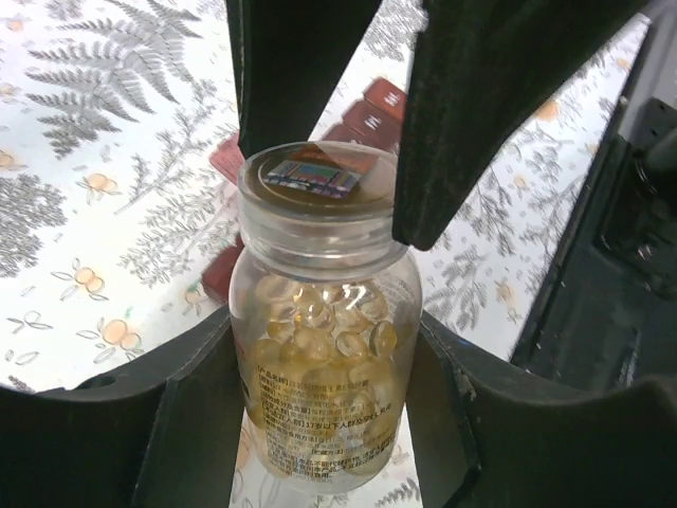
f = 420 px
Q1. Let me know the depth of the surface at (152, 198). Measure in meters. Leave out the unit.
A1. 0.251

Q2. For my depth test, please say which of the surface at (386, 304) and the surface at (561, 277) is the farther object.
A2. surface at (561, 277)

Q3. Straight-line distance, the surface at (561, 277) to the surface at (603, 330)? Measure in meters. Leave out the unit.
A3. 0.044

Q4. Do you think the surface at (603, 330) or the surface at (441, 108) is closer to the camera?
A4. surface at (441, 108)

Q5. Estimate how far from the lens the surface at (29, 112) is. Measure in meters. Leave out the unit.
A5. 0.257

